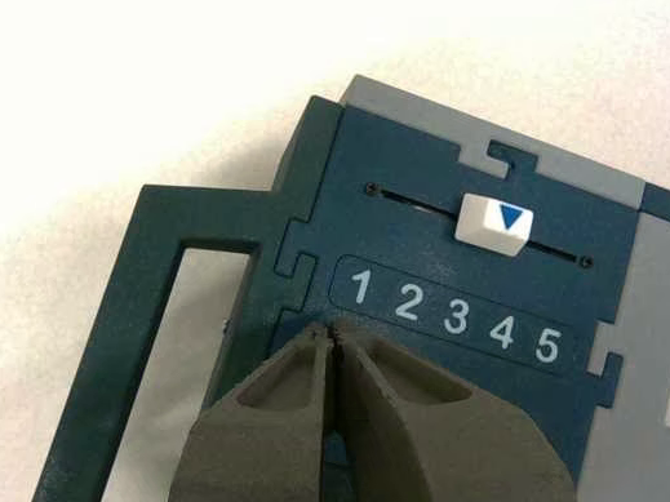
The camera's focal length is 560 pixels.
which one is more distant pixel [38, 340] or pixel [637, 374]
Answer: pixel [38, 340]
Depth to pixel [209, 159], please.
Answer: 241 mm
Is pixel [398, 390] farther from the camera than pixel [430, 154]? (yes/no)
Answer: no
